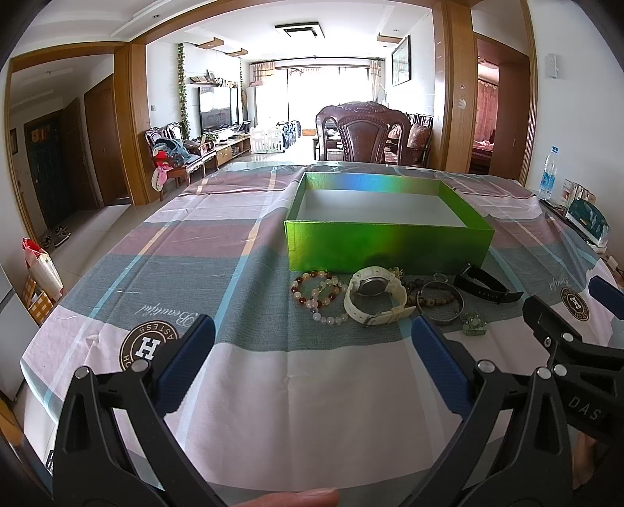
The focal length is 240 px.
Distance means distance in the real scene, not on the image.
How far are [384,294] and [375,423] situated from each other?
0.153m

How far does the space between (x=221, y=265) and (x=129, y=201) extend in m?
3.617

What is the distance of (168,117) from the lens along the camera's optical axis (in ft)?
9.058

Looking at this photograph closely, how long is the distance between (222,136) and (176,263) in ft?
14.969

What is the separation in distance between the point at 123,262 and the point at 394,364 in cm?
43.5

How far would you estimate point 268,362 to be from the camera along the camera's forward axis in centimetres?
19.8

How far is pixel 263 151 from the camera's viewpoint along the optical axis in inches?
184.88

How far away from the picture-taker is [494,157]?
2.493 m

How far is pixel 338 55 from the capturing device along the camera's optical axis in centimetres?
429.7

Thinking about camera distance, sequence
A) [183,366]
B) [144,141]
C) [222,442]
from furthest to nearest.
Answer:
[144,141] → [222,442] → [183,366]

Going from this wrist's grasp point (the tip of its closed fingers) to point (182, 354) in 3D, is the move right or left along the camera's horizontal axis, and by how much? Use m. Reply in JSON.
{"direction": "left", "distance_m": 0.048}

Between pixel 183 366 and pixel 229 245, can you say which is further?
pixel 229 245

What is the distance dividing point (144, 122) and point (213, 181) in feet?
9.567

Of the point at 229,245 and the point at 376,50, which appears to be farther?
the point at 376,50

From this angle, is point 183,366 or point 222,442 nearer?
point 183,366

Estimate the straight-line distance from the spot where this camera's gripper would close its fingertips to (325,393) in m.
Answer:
0.096

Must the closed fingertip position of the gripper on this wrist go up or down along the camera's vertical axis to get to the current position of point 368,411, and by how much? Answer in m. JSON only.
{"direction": "down", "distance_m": 0.097}

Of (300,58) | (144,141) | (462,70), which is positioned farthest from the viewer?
(300,58)

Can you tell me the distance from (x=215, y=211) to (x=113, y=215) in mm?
3233

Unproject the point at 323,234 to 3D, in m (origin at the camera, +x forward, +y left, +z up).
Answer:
(0.272, -0.012, 0.014)

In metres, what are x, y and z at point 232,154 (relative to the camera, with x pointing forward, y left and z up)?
(4.100, 1.494, 1.742)

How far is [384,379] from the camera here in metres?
0.180

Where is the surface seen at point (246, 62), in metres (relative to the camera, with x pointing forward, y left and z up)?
(4.461, 1.631, 4.578)

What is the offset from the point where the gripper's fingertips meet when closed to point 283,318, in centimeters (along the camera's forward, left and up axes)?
(11.5, 3.0, -4.0)

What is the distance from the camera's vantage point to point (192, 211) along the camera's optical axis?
482mm

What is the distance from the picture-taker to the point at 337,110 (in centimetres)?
98.6

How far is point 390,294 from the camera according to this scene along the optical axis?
268mm
